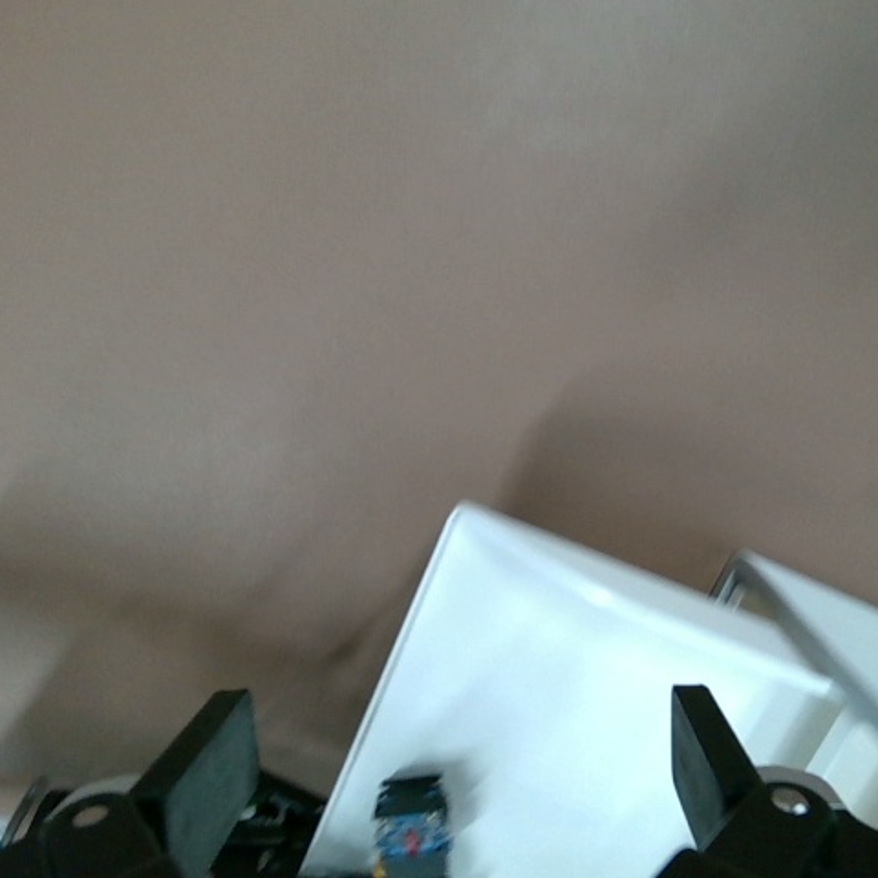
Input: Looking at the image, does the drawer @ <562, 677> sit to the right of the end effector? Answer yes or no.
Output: yes
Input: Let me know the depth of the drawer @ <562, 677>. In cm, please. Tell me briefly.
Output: The drawer @ <562, 677> sits 37.8 cm from the camera.
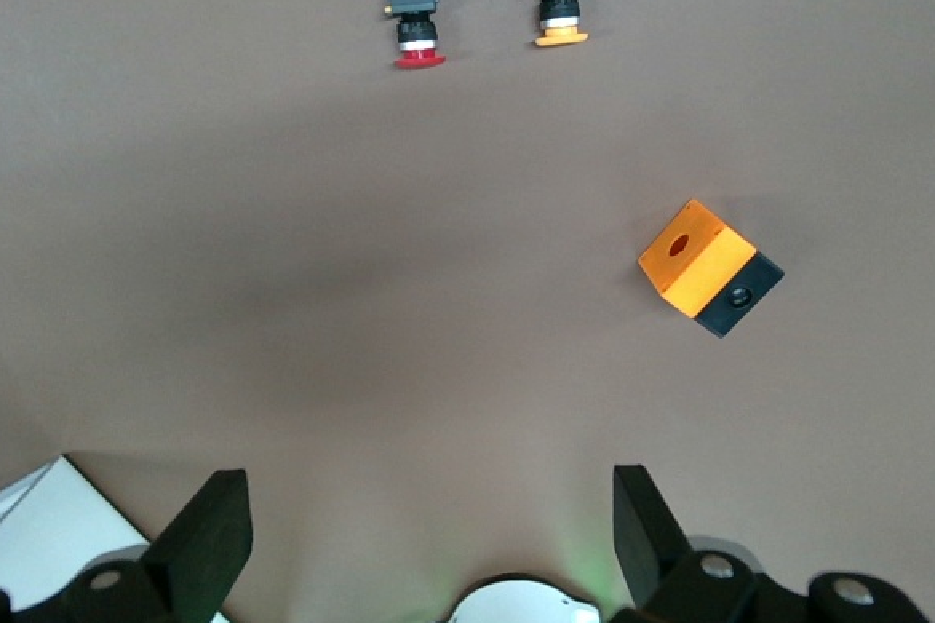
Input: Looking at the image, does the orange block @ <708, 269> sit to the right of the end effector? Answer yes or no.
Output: yes
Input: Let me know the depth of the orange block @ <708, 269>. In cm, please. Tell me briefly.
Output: The orange block @ <708, 269> sits 46.6 cm from the camera.
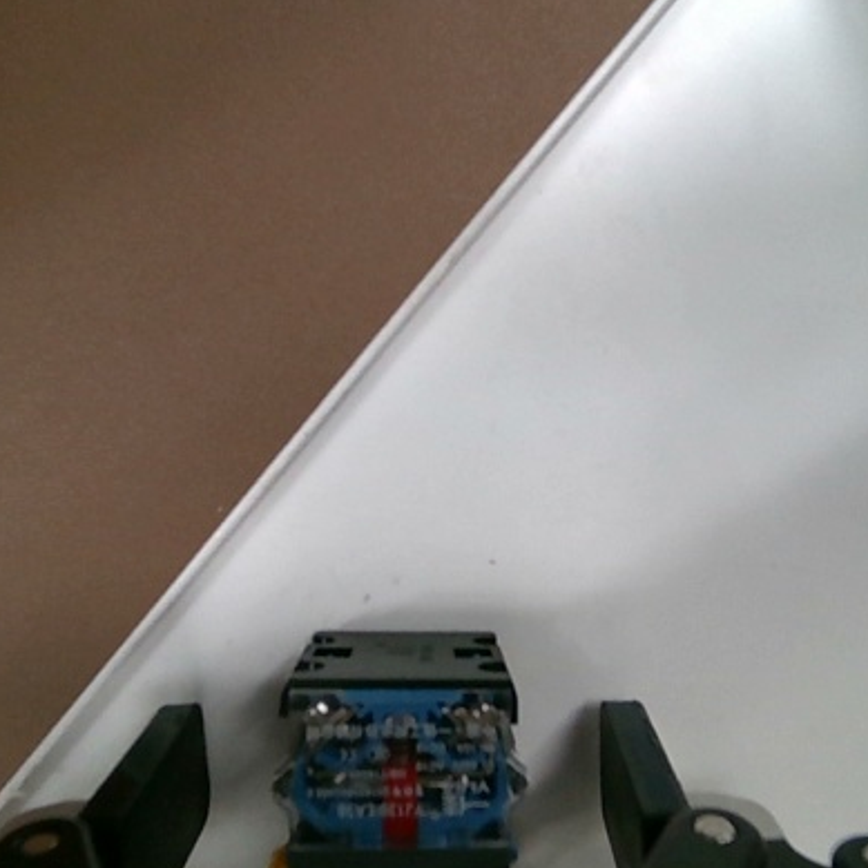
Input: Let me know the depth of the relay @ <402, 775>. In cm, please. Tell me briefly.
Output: The relay @ <402, 775> sits 13.1 cm from the camera.
